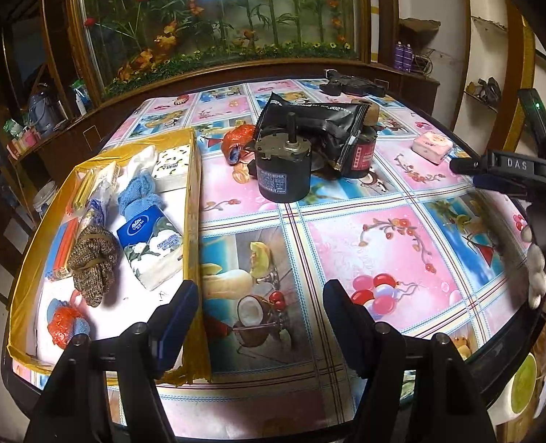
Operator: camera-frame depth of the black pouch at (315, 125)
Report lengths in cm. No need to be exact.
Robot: 20
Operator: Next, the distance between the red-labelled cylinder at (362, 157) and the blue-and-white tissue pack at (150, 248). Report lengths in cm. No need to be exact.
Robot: 24
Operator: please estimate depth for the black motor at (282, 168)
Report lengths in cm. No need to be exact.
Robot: 20
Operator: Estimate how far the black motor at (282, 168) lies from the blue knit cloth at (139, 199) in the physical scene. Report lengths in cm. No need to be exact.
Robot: 15
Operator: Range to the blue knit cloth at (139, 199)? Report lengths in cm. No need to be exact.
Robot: 21
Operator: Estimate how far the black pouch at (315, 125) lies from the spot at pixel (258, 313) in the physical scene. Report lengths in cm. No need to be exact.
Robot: 17
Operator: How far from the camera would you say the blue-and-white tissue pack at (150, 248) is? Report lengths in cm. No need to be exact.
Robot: 17
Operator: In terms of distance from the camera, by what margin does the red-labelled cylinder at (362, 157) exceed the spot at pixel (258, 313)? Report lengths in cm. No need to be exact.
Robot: 8
